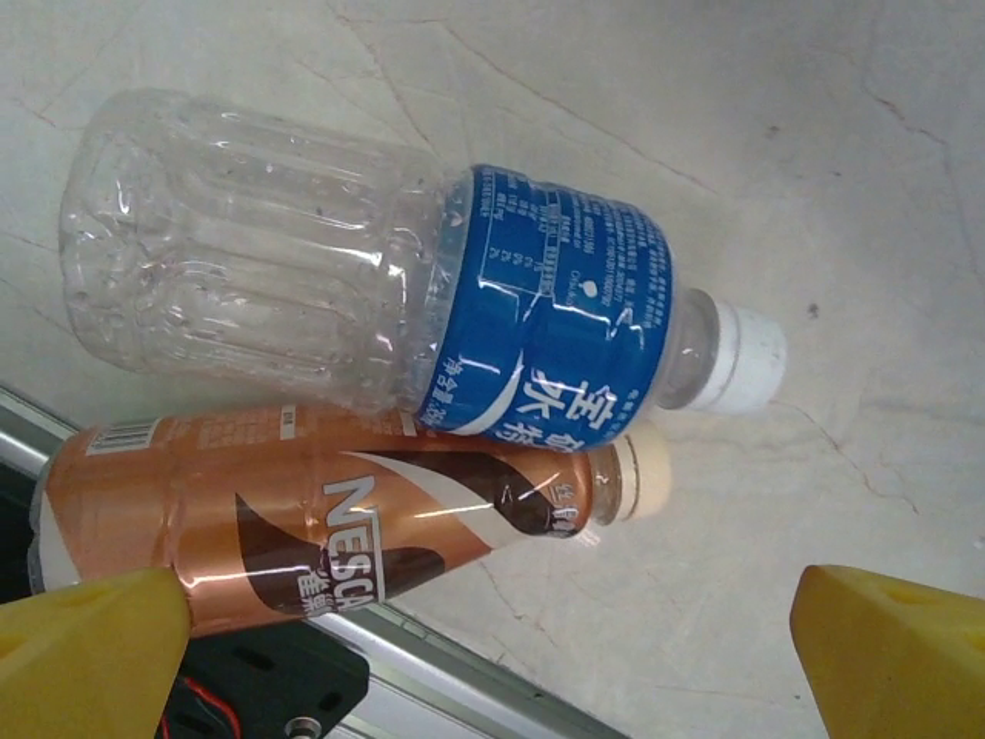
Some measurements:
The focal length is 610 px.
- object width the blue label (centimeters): 4.4
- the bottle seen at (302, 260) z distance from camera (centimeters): 17.3
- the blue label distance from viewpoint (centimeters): 12.2
